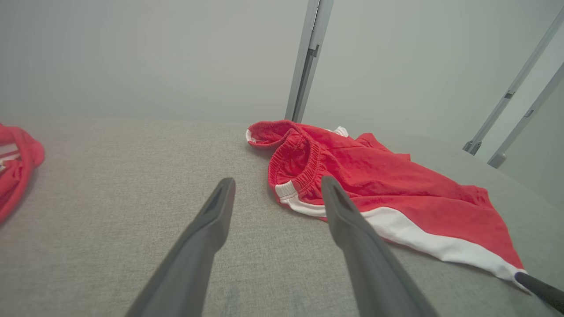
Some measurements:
pixel column 94, row 244 camera distance	16.2cm
pixel column 176, row 180 camera distance	23.7cm
pixel column 517, row 283 camera distance	20.5cm
pixel column 278, row 227 camera distance	20.8cm
pixel column 267, row 229 camera distance	20.4cm
pixel column 46, row 203 camera distance	18.1cm
depth to pixel column 330, row 163	25.0cm
